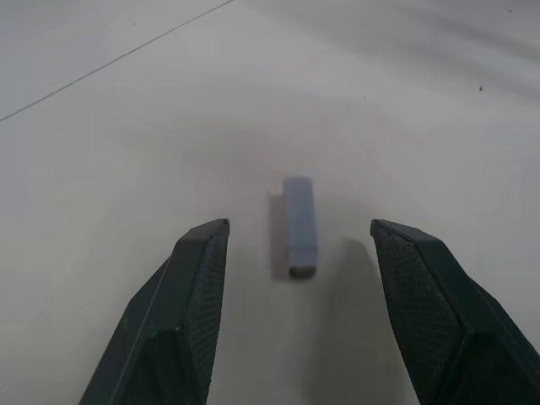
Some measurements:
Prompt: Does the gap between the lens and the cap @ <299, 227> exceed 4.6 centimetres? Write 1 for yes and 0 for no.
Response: 1

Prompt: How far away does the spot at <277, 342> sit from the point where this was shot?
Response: Maybe 8.9 centimetres.

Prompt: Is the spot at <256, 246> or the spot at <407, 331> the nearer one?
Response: The spot at <407, 331> is closer.

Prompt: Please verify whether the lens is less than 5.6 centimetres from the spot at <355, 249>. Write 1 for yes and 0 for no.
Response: 0

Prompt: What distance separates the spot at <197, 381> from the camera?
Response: It's 6.6 centimetres away.

